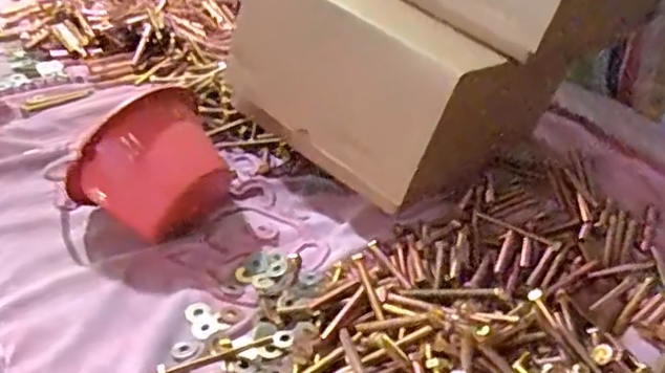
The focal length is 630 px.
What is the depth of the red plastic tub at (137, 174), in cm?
70.9
